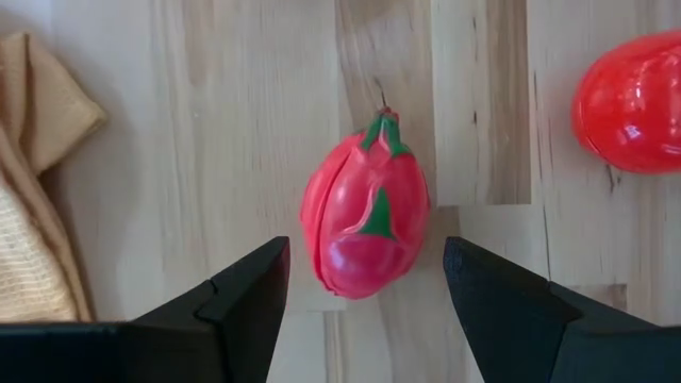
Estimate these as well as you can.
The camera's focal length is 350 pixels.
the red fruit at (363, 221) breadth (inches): 1.8
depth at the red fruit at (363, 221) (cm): 11.1
